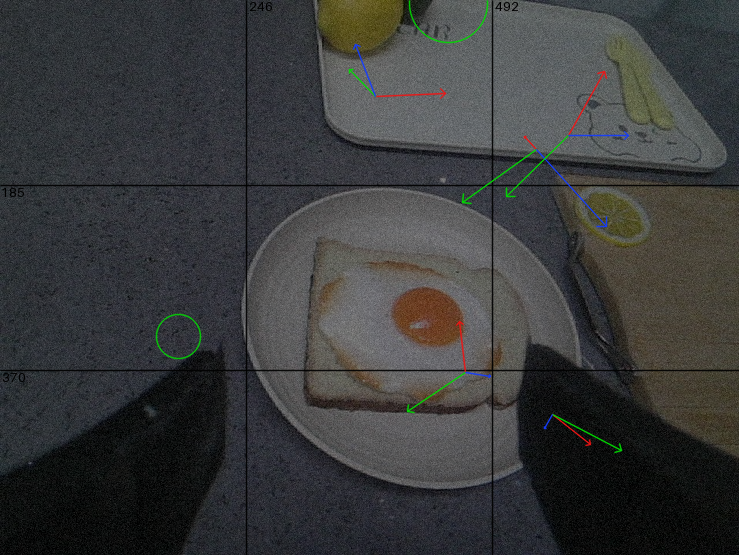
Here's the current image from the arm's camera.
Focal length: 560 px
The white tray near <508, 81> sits 0.551m from the camera.
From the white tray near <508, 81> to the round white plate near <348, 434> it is 0.392m.
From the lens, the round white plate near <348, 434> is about 0.294m away.
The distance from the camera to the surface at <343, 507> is 0.275m.
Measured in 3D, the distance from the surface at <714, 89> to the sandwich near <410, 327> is 0.514m.
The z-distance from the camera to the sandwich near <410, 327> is 0.316m.
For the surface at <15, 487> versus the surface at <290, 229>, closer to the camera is the surface at <15, 487>.
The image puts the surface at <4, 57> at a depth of 0.432m.
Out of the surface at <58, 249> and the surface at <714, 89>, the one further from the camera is the surface at <714, 89>.
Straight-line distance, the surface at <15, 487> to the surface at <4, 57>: 0.470m.
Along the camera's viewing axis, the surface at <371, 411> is 0.306m out.
